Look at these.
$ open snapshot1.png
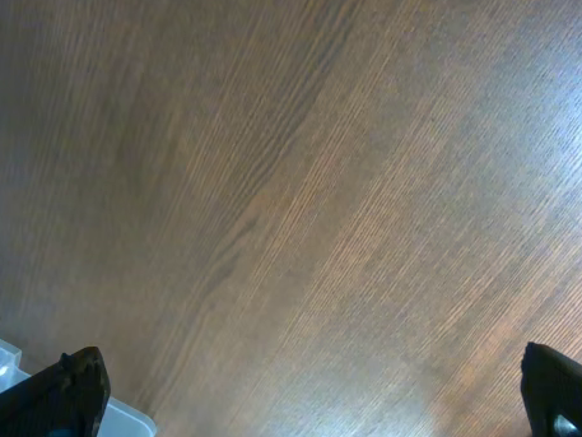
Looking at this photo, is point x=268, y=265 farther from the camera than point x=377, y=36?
yes

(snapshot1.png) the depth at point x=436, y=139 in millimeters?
302

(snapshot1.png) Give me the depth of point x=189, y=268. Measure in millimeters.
381

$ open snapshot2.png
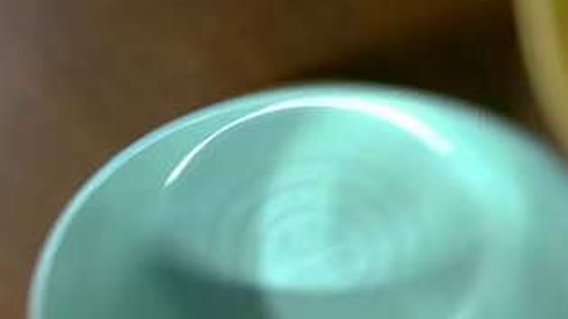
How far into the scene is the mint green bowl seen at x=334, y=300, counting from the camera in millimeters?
165

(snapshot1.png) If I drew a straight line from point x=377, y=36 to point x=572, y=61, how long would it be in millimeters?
131

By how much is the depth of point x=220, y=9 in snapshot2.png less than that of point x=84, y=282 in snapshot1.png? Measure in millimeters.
275

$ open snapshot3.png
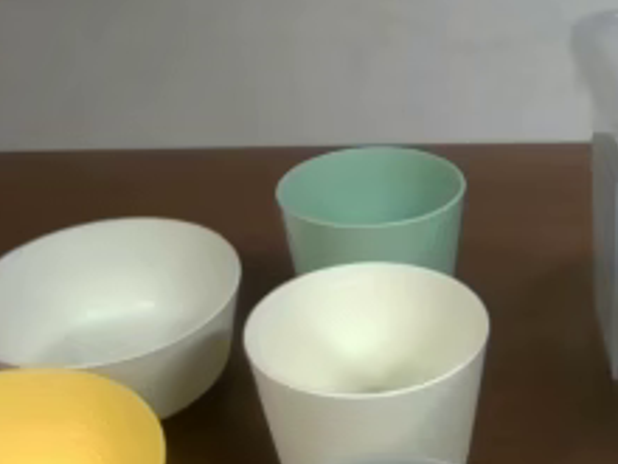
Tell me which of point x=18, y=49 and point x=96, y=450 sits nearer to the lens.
point x=96, y=450

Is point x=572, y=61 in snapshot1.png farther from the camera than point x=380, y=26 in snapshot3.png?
no

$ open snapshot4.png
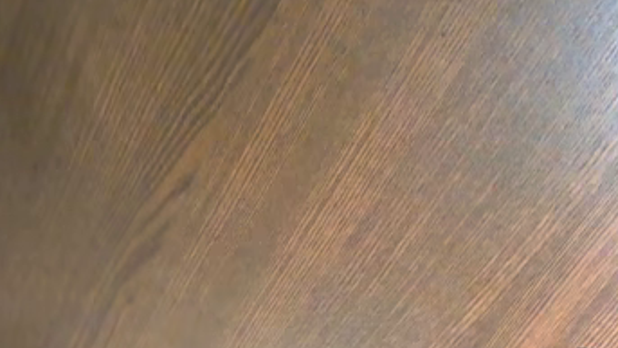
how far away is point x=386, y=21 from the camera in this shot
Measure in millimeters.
309

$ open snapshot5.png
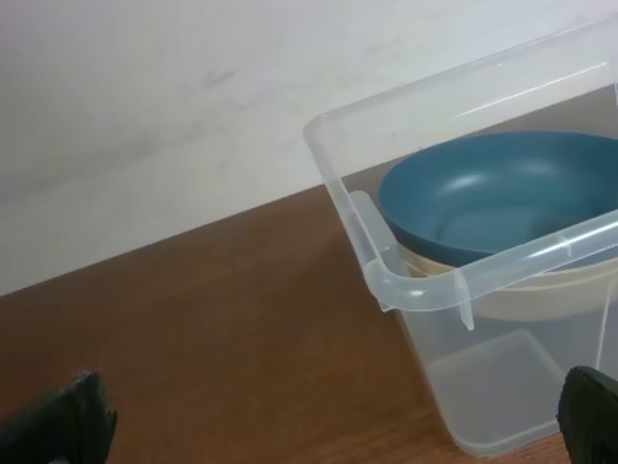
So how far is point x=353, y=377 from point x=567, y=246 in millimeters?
199

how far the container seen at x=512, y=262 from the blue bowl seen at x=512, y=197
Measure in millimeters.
254

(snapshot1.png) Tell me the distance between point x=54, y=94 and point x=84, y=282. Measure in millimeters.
177

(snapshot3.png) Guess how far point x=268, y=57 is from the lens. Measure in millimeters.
621

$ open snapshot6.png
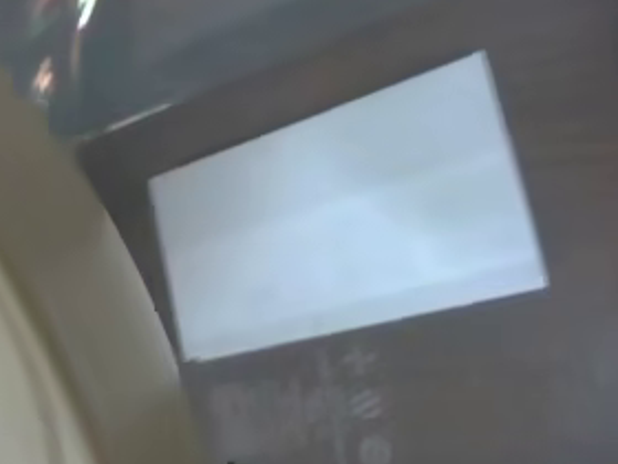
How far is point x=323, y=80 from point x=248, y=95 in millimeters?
28

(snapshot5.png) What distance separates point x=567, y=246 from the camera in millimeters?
170

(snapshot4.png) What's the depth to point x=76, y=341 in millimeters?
393

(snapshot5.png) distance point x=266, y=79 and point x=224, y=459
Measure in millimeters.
420

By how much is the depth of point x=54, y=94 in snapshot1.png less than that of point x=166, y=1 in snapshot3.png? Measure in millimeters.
261

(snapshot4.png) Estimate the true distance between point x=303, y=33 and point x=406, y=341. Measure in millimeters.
197

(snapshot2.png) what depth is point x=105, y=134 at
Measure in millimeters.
150

